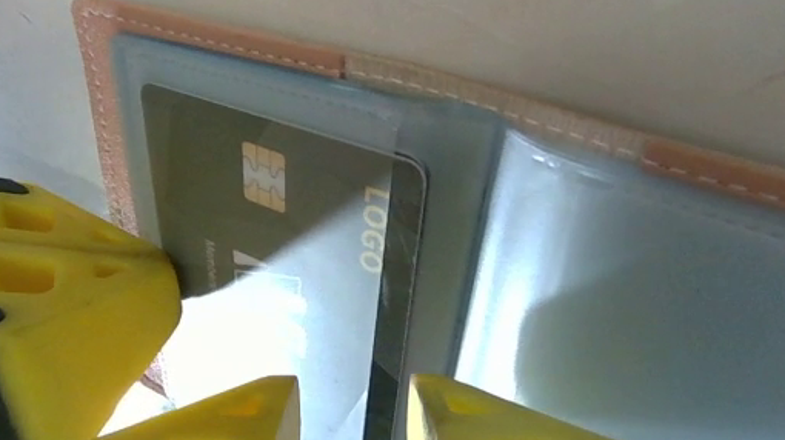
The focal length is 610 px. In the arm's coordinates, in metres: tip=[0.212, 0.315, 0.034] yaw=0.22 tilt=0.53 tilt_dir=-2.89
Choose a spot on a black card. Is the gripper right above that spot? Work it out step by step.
Black card: pixel (303, 265)
Going straight down, the gripper lands at: (393, 354)
Gap right in the picture ≈ -0.018 m
Gap up in the picture ≈ 0.012 m
Picture right, in the arm's axes = (cos(yaw), sin(yaw)) = (cos(0.22), sin(0.22)) = (0.976, 0.218)
Picture up, in the arm's axes = (-sin(yaw), cos(yaw)) = (-0.218, 0.976)
Move = gap right × picture right + gap up × picture up = -0.018 × (0.976, 0.218) + 0.012 × (-0.218, 0.976) = (-0.020, 0.008) m
New position = tip + move = (0.212, 0.315) + (-0.020, 0.008) = (0.192, 0.323) m
Distance to move = √((-0.020)² + 0.008²) = 0.022 m
Lined up (within 0.02 m)? 0.022 ≥ 0.02, so no
